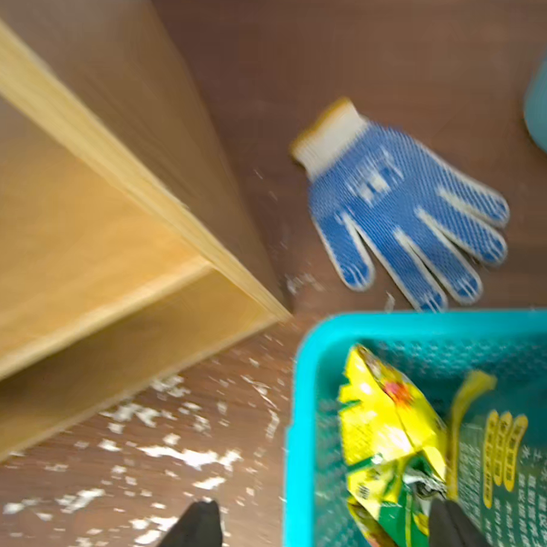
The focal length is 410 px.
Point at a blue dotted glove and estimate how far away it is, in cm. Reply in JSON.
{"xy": [390, 199], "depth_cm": 37.2}
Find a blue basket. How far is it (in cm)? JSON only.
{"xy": [518, 345], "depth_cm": 25.1}
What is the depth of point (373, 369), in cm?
24.4
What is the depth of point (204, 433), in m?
0.349
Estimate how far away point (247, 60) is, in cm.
42.7
